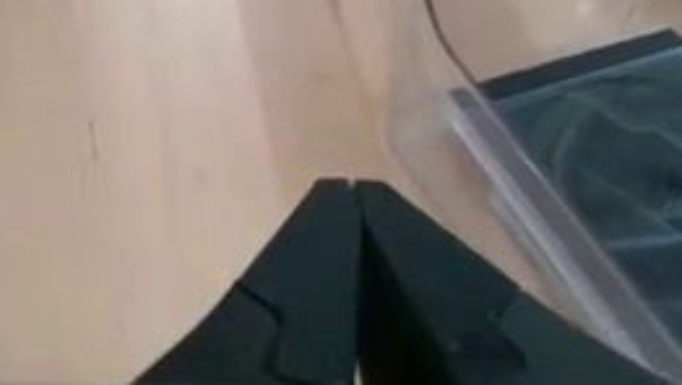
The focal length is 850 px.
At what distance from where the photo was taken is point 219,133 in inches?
14.09

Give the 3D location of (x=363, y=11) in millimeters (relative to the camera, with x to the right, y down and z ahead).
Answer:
(11, -91, 416)

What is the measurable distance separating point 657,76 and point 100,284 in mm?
261

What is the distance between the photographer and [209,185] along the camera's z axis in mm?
341

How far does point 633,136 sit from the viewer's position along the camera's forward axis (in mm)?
376

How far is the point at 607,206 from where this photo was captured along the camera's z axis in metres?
0.357

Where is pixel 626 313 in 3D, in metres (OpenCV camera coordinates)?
(0.105, 0.043, 0.329)

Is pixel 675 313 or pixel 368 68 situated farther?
pixel 368 68

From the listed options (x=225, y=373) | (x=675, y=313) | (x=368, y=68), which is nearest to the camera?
(x=225, y=373)

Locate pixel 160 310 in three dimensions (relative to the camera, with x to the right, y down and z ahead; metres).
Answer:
(-0.065, 0.042, 0.306)

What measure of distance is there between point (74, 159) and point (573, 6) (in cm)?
26.3

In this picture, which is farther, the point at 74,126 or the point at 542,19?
the point at 542,19

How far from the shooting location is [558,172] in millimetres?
364

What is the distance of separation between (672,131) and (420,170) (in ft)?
0.377

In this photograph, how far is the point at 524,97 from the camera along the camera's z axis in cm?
38.3

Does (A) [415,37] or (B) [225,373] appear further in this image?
(A) [415,37]

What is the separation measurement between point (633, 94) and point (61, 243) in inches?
10.04

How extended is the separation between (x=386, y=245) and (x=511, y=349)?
0.021m

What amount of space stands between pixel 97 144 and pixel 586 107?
214 millimetres

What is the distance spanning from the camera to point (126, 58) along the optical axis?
0.378m

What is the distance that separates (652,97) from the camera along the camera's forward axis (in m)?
0.388

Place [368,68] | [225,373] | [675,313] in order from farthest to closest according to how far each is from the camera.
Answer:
[368,68] > [675,313] > [225,373]

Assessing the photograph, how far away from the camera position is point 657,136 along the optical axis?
0.377m
